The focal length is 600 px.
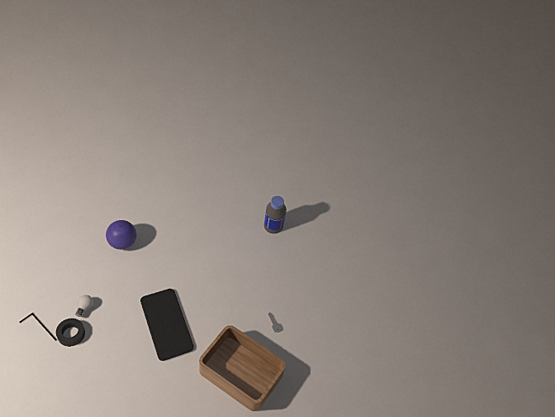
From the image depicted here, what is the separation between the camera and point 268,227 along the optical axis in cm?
143.9

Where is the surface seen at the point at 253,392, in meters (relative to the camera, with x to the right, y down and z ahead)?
(-0.047, 0.370, 1.209)

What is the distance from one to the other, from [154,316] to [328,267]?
0.412m

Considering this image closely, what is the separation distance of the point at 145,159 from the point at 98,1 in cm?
68.6

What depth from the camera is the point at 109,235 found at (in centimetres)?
133.9

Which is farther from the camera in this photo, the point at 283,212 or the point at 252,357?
the point at 283,212

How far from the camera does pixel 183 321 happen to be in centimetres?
128.2

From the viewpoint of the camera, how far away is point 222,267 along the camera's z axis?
4.530 feet

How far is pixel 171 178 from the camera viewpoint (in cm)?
152.3

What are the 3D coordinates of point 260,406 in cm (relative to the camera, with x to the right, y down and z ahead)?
(-3.3, 39.1, 118.5)

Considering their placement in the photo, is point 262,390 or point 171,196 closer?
point 262,390

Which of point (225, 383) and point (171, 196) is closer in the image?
point (225, 383)

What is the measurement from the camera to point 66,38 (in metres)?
1.799

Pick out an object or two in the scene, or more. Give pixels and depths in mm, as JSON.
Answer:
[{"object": "tray", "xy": [241, 367], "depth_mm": 1238}, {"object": "bulb", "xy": [83, 304], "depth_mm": 1263}, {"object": "bottle", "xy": [275, 215], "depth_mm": 1396}, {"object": "phone", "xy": [166, 324], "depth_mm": 1274}]

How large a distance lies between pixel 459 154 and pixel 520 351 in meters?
0.595

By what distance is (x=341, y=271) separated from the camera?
1.407 m

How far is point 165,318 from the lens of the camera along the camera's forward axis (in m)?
1.281

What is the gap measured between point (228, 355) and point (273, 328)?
0.114 m
